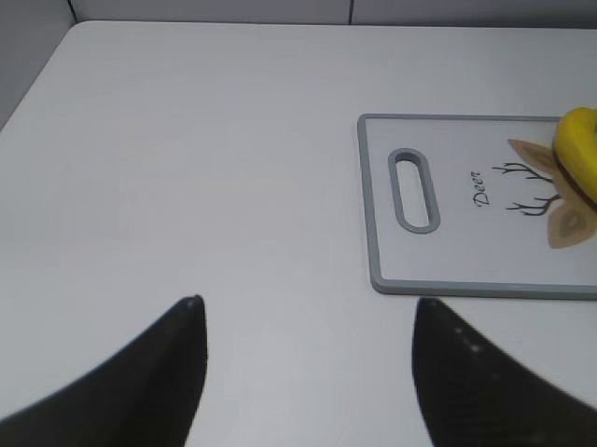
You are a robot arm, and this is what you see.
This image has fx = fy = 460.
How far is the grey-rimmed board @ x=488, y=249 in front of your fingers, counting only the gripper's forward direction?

Something like 10.4 in.

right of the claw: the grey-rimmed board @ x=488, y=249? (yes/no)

Yes

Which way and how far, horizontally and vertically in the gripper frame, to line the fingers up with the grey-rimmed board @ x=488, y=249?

Move the gripper 6.3 in right and 4.0 in down.

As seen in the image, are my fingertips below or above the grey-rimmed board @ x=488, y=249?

In the image, the fingertips are below the grey-rimmed board @ x=488, y=249.

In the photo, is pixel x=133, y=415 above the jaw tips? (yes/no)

No.

